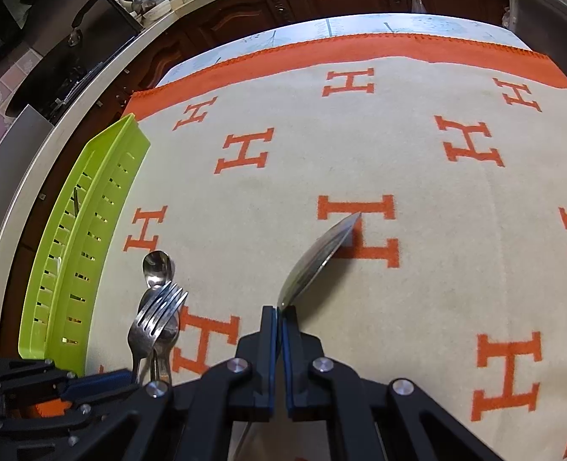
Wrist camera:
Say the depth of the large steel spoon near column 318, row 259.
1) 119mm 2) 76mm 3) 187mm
1)
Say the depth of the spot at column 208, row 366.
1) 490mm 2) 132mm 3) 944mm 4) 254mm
2)
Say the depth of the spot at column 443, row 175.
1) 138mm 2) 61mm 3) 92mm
1)
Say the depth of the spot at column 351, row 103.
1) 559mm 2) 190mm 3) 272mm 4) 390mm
2)
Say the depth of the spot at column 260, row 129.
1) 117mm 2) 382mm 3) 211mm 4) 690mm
3)
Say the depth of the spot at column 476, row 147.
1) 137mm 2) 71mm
1)
